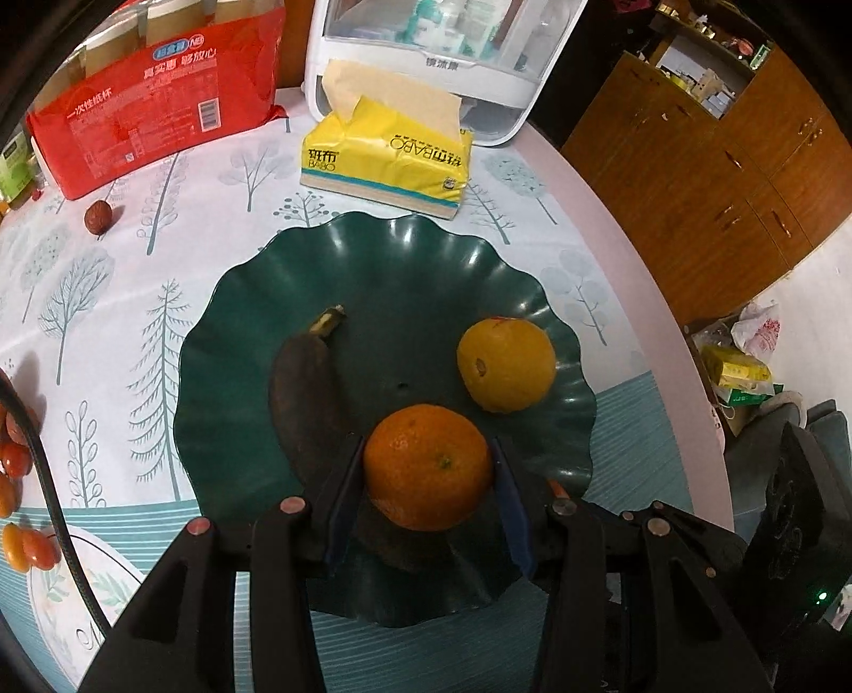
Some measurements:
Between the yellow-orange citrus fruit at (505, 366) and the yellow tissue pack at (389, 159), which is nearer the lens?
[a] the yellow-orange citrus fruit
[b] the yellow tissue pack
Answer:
a
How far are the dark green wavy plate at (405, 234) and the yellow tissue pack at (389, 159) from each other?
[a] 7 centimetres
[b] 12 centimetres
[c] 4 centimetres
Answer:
a
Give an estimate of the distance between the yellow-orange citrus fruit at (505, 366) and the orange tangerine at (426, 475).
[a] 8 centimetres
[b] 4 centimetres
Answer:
a
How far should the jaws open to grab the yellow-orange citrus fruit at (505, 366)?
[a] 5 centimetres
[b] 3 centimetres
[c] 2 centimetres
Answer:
a
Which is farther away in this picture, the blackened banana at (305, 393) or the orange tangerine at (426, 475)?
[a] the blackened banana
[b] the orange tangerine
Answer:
a
